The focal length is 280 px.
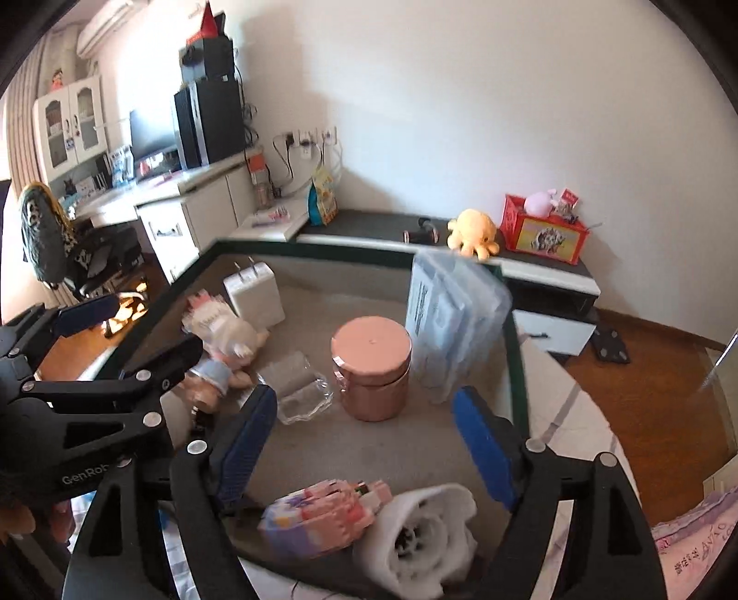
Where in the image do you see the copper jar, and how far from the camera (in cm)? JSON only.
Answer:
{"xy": [372, 369], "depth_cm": 14.8}

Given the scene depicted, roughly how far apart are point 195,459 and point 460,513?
0.347 ft

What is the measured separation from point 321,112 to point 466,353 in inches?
47.71

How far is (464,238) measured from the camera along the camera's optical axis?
0.92m

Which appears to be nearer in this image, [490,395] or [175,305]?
[490,395]

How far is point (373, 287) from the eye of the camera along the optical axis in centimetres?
26.0

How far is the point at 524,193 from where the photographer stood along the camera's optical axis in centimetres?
98.5

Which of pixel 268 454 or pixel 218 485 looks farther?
pixel 268 454

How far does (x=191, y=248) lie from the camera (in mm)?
894

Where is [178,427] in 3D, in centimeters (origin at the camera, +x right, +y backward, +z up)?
(-11.8, -14.2, -7.0)

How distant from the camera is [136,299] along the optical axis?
147.2cm

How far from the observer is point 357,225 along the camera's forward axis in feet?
3.62

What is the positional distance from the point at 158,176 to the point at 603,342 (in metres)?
2.41

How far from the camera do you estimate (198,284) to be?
24.4cm

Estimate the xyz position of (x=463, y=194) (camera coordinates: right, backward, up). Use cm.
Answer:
(42.0, -107.0, 51.6)

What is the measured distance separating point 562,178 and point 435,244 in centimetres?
68.0

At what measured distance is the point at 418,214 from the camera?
1.18 metres

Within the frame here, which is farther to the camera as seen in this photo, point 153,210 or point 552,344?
point 552,344

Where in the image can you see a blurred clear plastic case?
(455, 323)
